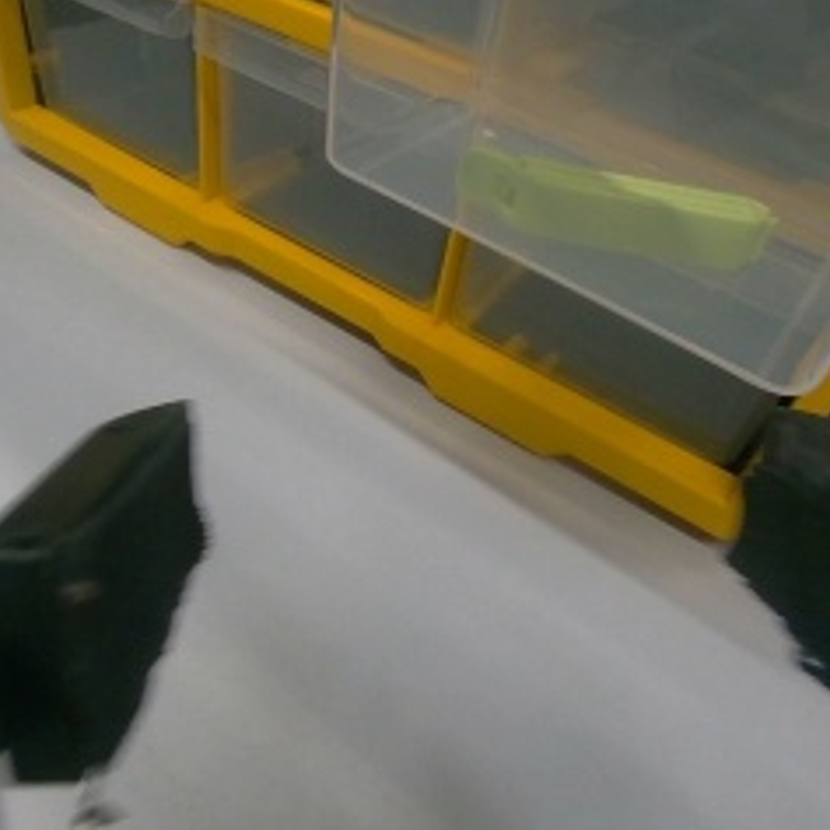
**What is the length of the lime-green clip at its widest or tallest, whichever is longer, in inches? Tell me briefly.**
Best guess, 2.3 in.

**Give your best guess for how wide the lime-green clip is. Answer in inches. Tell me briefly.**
Maybe 0.5 in.

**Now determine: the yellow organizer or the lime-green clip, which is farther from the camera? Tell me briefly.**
It's the yellow organizer.

